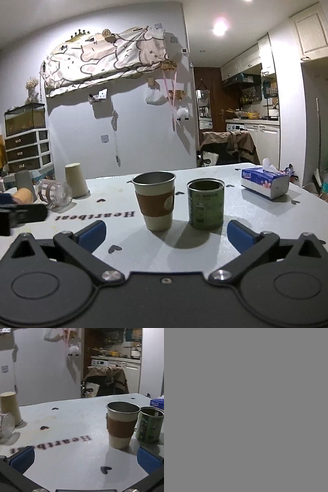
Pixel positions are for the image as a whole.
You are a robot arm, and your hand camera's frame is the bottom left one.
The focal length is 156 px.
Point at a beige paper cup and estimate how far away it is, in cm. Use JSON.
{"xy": [10, 408], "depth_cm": 44.8}
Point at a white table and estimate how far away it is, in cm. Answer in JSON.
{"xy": [65, 426], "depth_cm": 48.6}
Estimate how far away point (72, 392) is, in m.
1.37
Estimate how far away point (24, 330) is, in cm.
102.4
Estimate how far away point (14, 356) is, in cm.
106.8
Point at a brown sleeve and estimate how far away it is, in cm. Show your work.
Position in the image: (121, 426)
Opposite edges: (107, 426), (134, 429)
Apparent span = √((134 - 107)² + (429 - 426)²) = 27 px
Physical span ≈ 6.5 cm
Depth = focal length · physical span / apparent span = 156 · 6.5 / 27 = 37.6 cm
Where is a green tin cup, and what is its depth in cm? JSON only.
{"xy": [149, 424], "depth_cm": 37.8}
